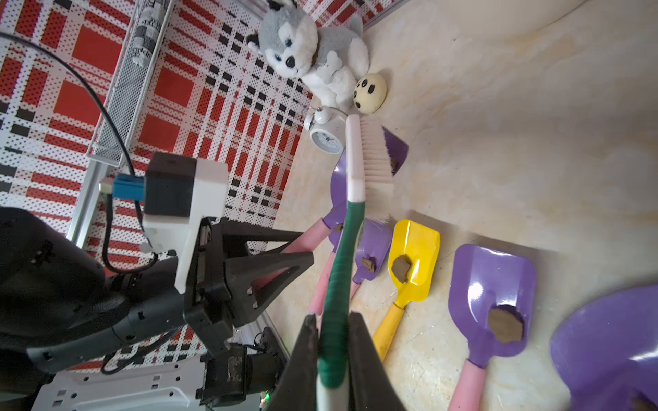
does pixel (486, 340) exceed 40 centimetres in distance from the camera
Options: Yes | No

No

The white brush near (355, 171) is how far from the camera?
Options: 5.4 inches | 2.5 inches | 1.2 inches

5.4 inches

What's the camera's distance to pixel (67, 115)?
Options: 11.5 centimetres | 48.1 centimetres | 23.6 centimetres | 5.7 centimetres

48.1 centimetres

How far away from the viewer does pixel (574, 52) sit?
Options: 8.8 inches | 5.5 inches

8.8 inches

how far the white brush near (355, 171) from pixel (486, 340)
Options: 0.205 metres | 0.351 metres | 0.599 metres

0.205 metres

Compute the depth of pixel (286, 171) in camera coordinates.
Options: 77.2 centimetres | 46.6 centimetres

77.2 centimetres

